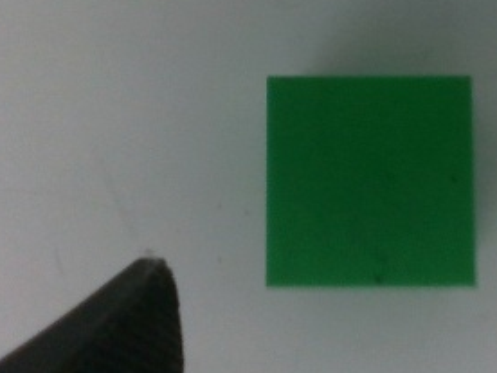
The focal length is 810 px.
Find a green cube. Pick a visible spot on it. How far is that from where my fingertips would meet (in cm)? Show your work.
Where the fingertips would meet: pixel (418, 333), depth ≈ 11.9 cm
Green cube: pixel (370, 134), depth ≈ 18.9 cm
Forward = object depth − fingertip depth = 18.9 − 11.9 = 7.0 cm
Right of the fingertips ≈ -0.7 cm
Down from the fingertips ≈ -2.7 cm
Total distance = √(forward² + right² + down²) = √(7.0² + (-0.7)² + (-2.7)²) = 7.5 cm
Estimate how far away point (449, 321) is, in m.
0.232
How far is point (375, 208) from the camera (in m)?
0.187
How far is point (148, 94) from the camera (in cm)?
23.8
